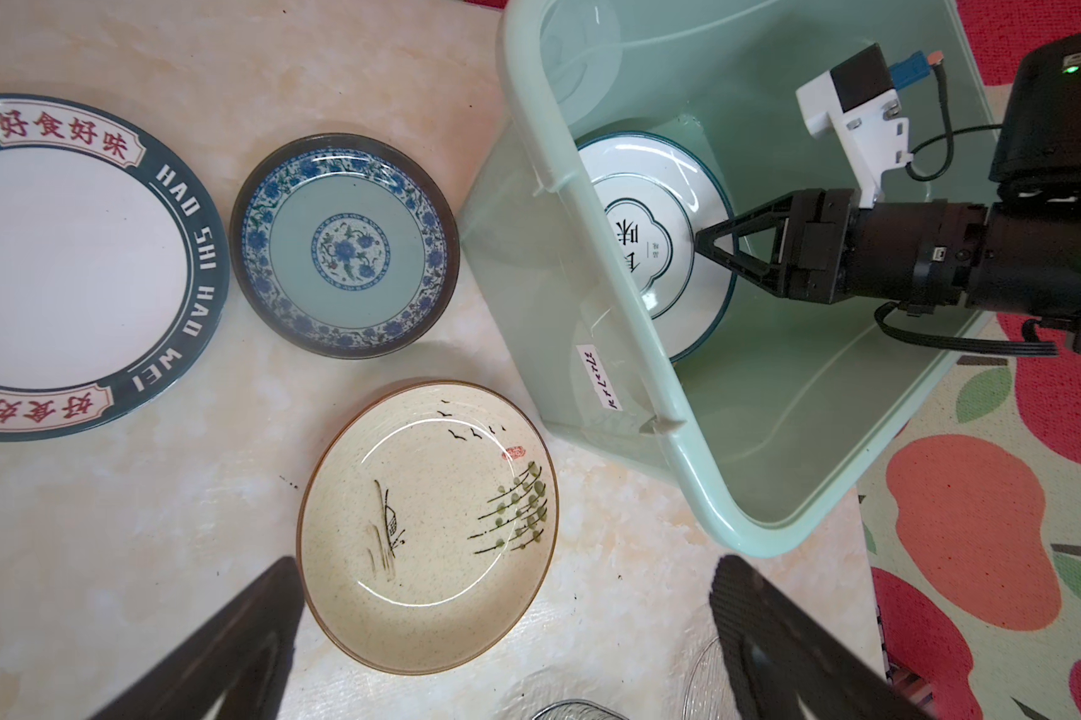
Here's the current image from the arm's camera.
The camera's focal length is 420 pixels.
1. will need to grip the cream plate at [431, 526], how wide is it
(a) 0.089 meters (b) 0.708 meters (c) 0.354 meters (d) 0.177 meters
d
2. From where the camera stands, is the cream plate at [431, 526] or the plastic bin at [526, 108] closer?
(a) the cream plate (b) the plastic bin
b
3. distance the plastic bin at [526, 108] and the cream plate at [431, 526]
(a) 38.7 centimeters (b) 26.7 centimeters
b
